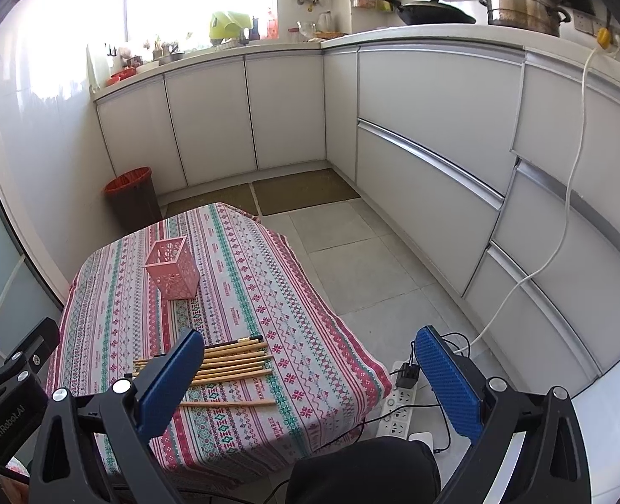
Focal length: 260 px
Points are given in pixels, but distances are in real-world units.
| pixel (348, 411) to pixel (218, 223) dist | 0.545 m |
| proximity winner pixel (368, 344) vs pixel (261, 325) | pixel (261, 325) |
| closest to lens, pixel (338, 126) or pixel (483, 257) | pixel (483, 257) |
| pixel (425, 140) distance to camera | 0.634 m |
| more remote of pixel (348, 411) and pixel (218, 223) | pixel (218, 223) |
